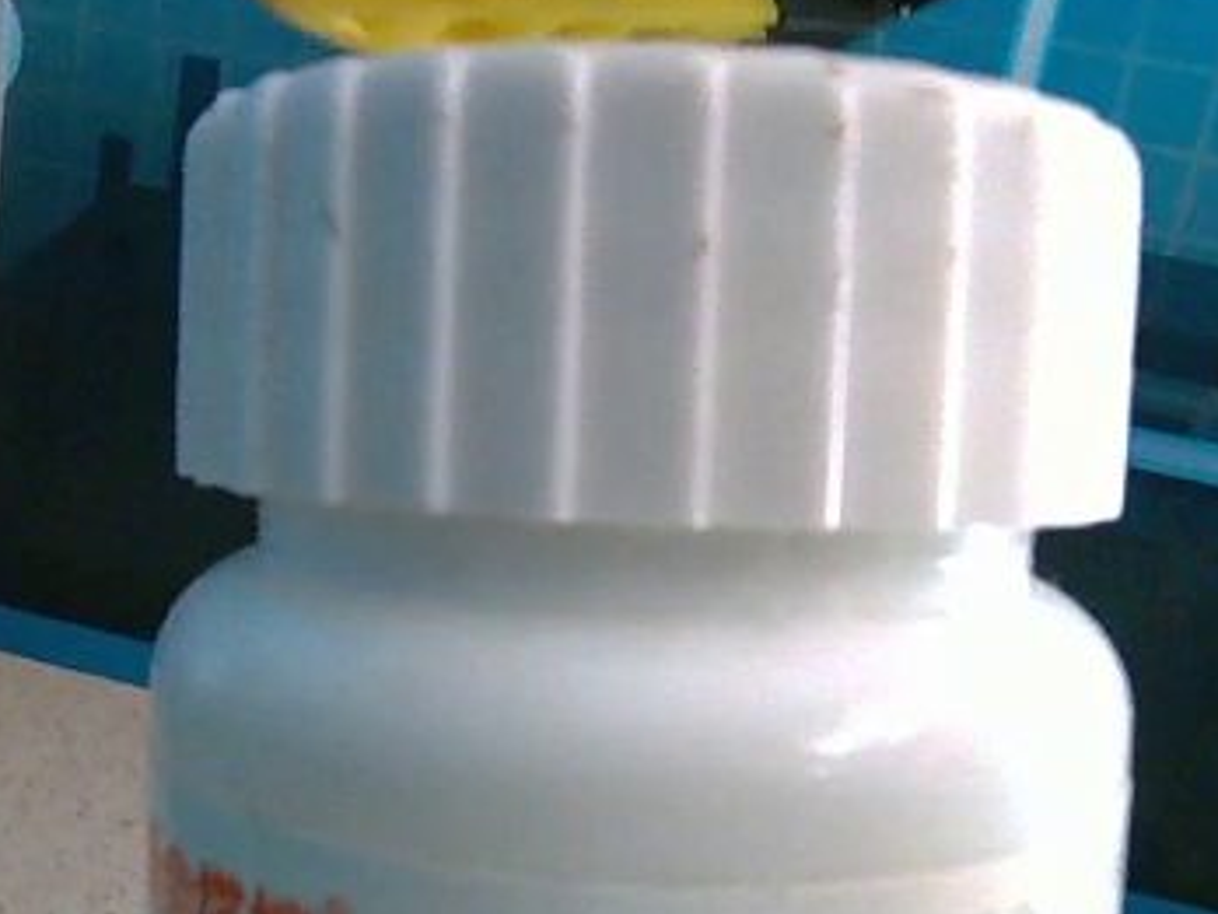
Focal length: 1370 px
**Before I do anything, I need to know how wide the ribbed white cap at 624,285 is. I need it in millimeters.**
14 mm

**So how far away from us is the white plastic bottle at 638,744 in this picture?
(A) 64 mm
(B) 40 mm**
B

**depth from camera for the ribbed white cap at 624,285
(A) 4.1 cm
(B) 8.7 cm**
A

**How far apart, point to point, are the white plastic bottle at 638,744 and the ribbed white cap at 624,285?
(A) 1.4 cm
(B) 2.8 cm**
A

